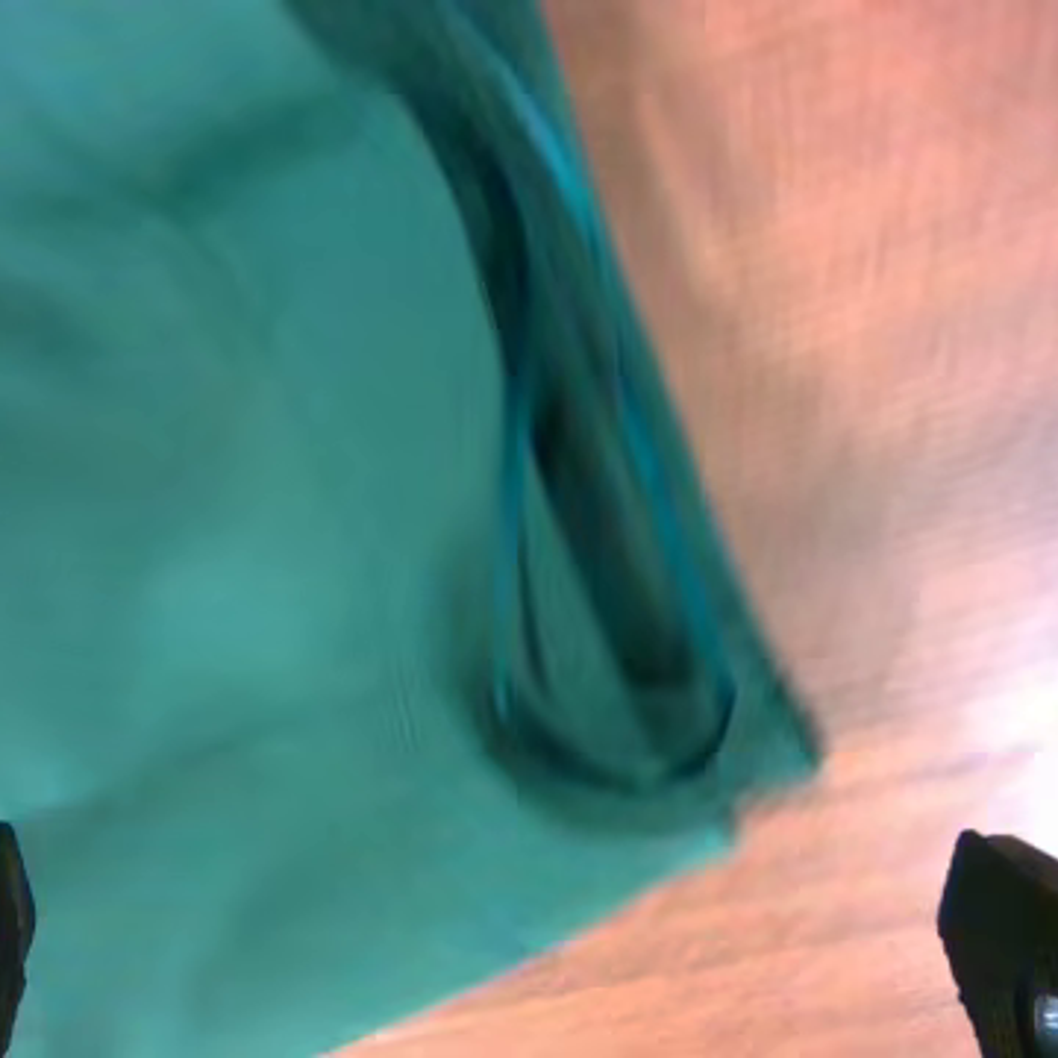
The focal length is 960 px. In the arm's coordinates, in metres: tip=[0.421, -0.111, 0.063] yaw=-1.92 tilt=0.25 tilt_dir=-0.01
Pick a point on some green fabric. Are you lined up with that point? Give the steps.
Green fabric: pixel (42, 383)
Spot straight below the gripper: (543, 653)
Error right in the picture ≈ -0.088 m
Error up in the picture ≈ 0.045 m
Picture right, in the arm's axes = (cos(yaw), sin(yaw)) = (cos(-1.92), sin(-1.92)) = (-0.342, -0.940)
Picture up, in the arm's axes = (-sin(yaw), cos(yaw)) = (0.940, -0.342)
Move = error right * picture right + error up * picture up = -0.088 * (-0.342, -0.940) + 0.045 * (0.940, -0.342) = (0.072, 0.067) m
New position = tip + move = (0.421, -0.111) + (0.072, 0.067) = (0.493, -0.044) m
Distance to move = sqrt(0.072^2 + 0.067^2) = 0.098 m
Lined up (within 0.02 m)? 0.098 >= 0.02, so no
